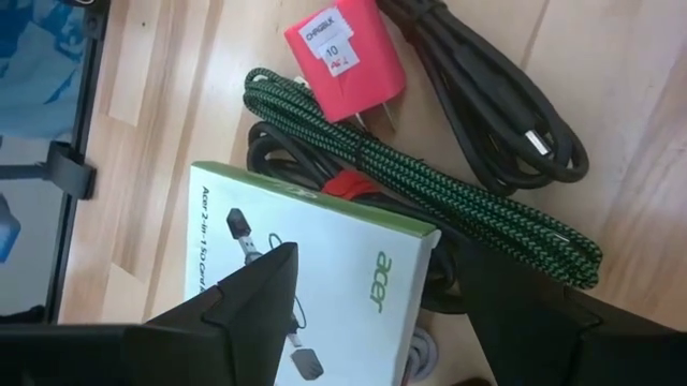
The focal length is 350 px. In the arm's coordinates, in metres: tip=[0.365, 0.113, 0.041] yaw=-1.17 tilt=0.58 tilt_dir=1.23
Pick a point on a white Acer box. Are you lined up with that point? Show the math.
White Acer box: at (366, 246)
Going straight down, the gripper lands at: (381, 253)
Offset right in the image ~ -0.006 m
Offset up in the image ~ 0.002 m
Image right, in the arm's axes = (cos(yaw), sin(yaw)) = (cos(-1.17), sin(-1.17)) = (0.390, -0.921)
Image up, in the arm's axes = (-sin(yaw), cos(yaw)) = (0.921, 0.390)
Move = offset right * image right + offset up * image up = -0.006 * (0.390, -0.921) + 0.002 * (0.921, 0.390) = (0.000, 0.006) m
Target = tip + move = (0.365, 0.113) + (0.000, 0.006) = (0.365, 0.119) m
Distance to move = sqrt(0.000**2 + 0.006**2) = 0.006 m
Lined up (within 0.02 m)? 0.006 < 0.02, so yes
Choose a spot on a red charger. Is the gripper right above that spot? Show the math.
Red charger: at (339, 41)
Going straight down, the gripper lands at: (381, 253)
Offset right in the image ~ -0.016 m
Offset up in the image ~ 0.074 m
Image right, in the arm's axes = (cos(yaw), sin(yaw)) = (cos(-1.17), sin(-1.17)) = (0.390, -0.921)
Image up, in the arm's axes = (-sin(yaw), cos(yaw)) = (0.921, 0.390)
Move = offset right * image right + offset up * image up = -0.016 * (0.390, -0.921) + 0.074 * (0.921, 0.390) = (0.062, 0.044) m
Target = tip + move = (0.365, 0.113) + (0.062, 0.044) = (0.427, 0.157) m
Distance to move = sqrt(0.062**2 + 0.044**2) = 0.076 m
Lined up (within 0.02 m)? 0.076 >= 0.02, so no
